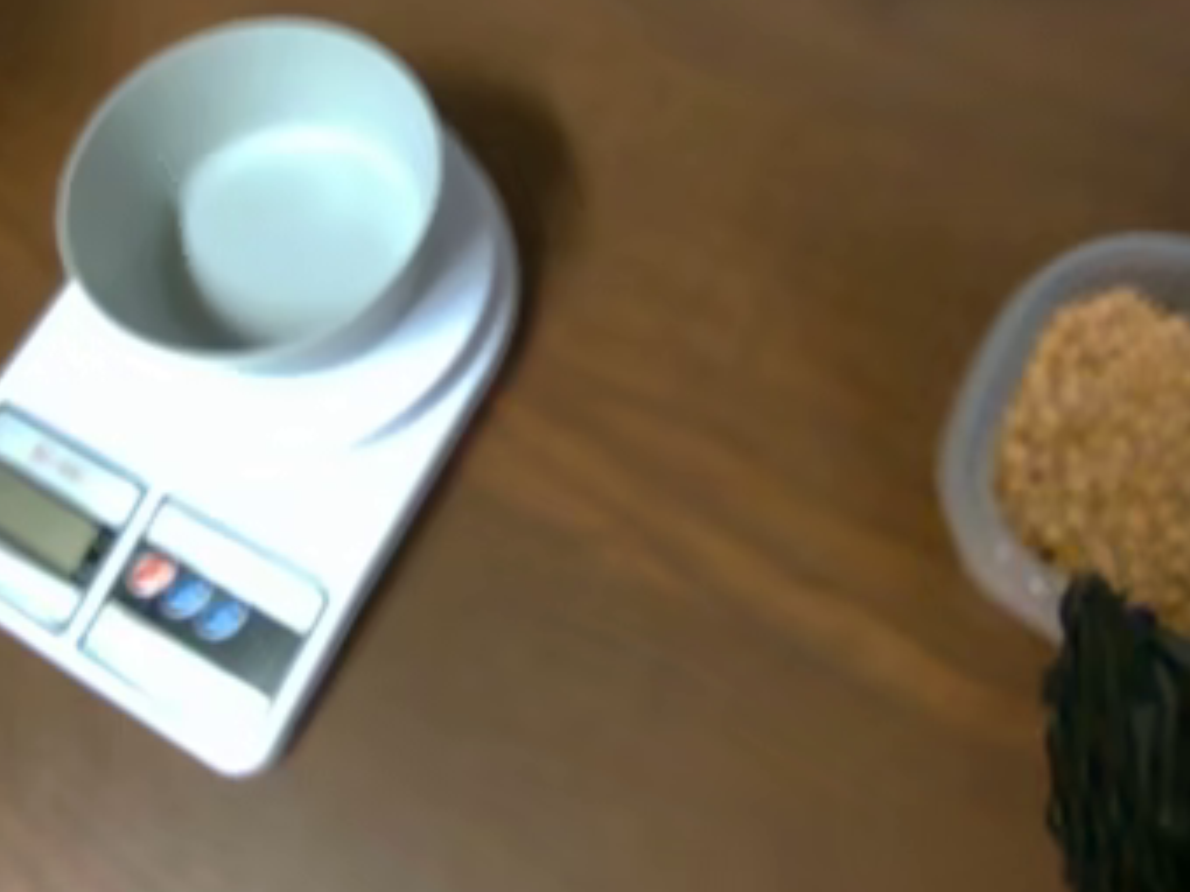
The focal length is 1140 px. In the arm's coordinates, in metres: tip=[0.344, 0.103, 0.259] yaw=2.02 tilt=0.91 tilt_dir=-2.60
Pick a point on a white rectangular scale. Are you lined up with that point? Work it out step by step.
White rectangular scale: at (162, 512)
Spot straight below the gripper: (559, 869)
Gap right in the picture: about -0.125 m
Gap up in the picture: about 0.105 m
Picture right, in the arm's axes = (cos(yaw), sin(yaw)) = (cos(2.02), sin(2.02)) = (-0.434, 0.901)
Picture up, in the arm's axes = (-sin(yaw), cos(yaw)) = (-0.901, -0.434)
Move = gap right * picture right + gap up * picture up = -0.125 * (-0.434, 0.901) + 0.105 * (-0.901, -0.434) = (-0.040, -0.158) m
Target = tip + move = (0.344, 0.103) + (-0.040, -0.158) = (0.304, -0.055) m
Length of the move = sqrt((-0.040)^2 + (-0.158)^2) = 0.163 m
Lined up (within 0.02 m)? 0.163 >= 0.02, so no
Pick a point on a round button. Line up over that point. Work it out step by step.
Round button: at (218, 627)
Spot straight below the gripper: (559, 869)
Gap right in the picture: about -0.104 m
Gap up in the picture: about 0.068 m
Picture right, in the arm's axes = (cos(yaw), sin(yaw)) = (cos(2.02), sin(2.02)) = (-0.434, 0.901)
Picture up, in the arm's axes = (-sin(yaw), cos(yaw)) = (-0.901, -0.434)
Move = gap right * picture right + gap up * picture up = -0.104 * (-0.434, 0.901) + 0.068 * (-0.901, -0.434) = (-0.016, -0.123) m
Target = tip + move = (0.344, 0.103) + (-0.016, -0.123) = (0.328, -0.020) m
Length of the move = sqrt((-0.016)^2 + (-0.123)^2) = 0.124 m
Already lined up (within 0.02 m)? 0.124 >= 0.02, so no
